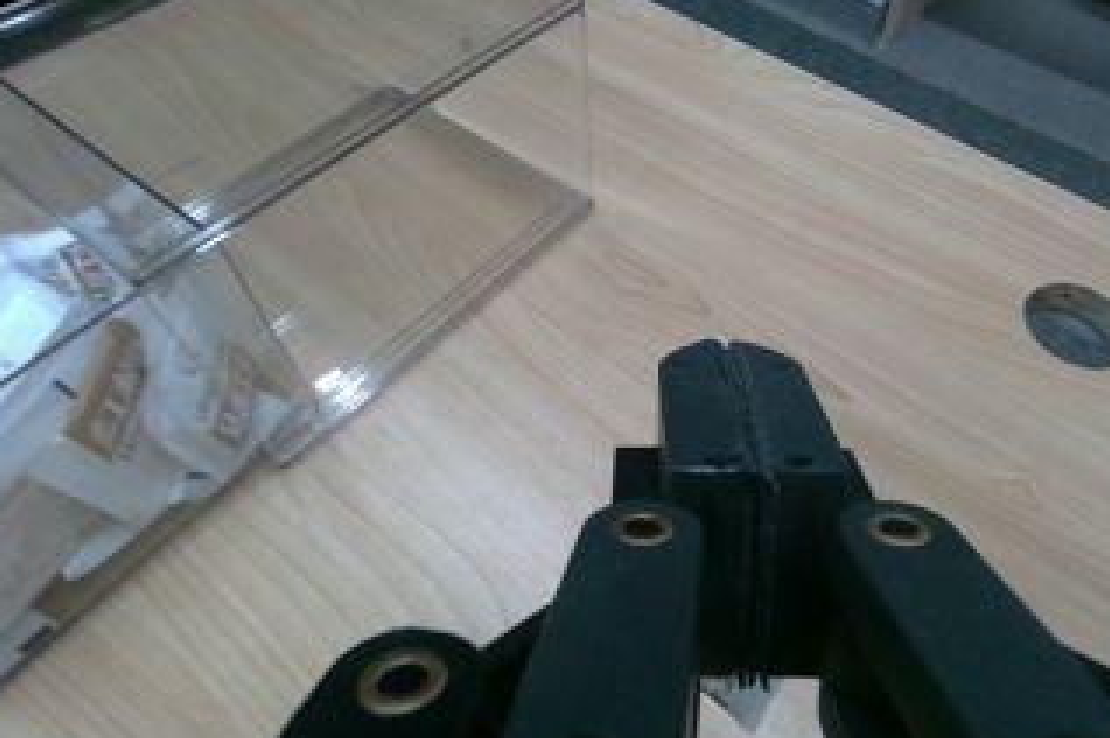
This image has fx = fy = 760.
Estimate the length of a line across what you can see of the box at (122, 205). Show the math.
True span: about 17.9 cm
Edges: (17, 68), (307, 445)
Span in pixels = sqrt((307 - 17)^2 + (445 - 68)^2) = 476 px
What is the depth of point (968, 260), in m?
0.37
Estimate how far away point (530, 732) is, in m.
0.05
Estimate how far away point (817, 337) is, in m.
0.34
